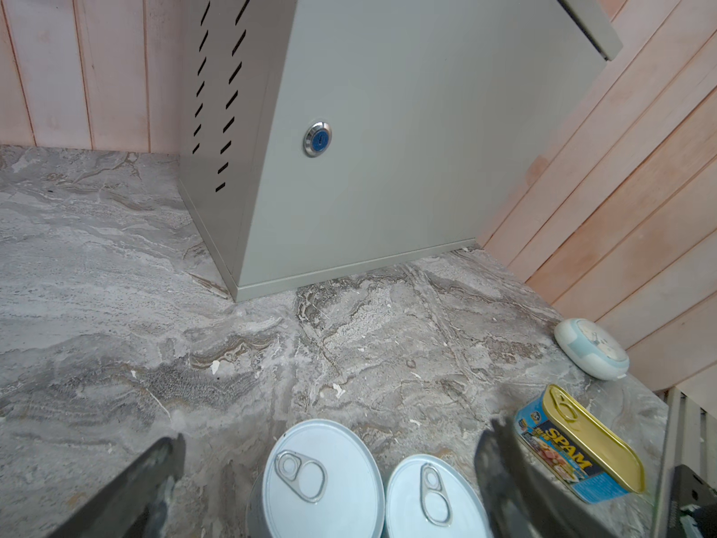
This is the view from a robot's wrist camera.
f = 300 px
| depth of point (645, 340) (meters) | 0.62 |
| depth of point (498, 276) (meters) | 0.64 |
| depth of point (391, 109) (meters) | 0.28 |
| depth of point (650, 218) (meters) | 0.60 |
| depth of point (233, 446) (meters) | 0.22 |
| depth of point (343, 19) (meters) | 0.20 |
